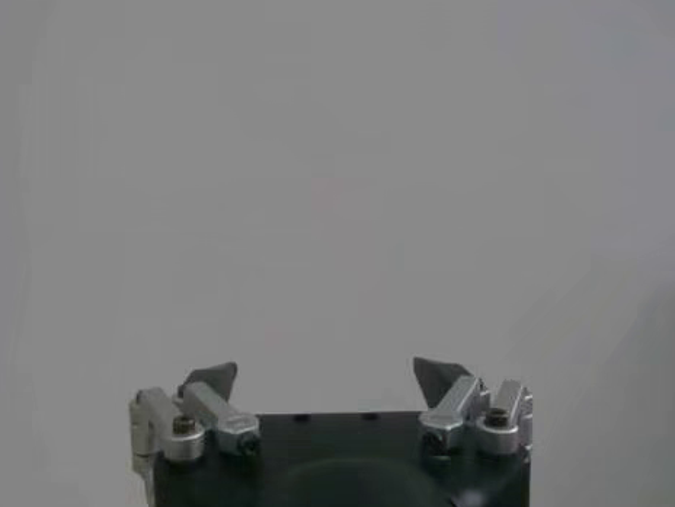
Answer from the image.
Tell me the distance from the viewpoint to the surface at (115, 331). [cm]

Around 45.7 cm.

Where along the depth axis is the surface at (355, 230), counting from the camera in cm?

Around 49.7 cm.

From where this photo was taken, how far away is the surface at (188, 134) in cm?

Around 48.8 cm.

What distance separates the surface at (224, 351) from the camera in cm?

Around 46.5 cm.

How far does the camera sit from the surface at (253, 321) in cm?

Around 47.2 cm.

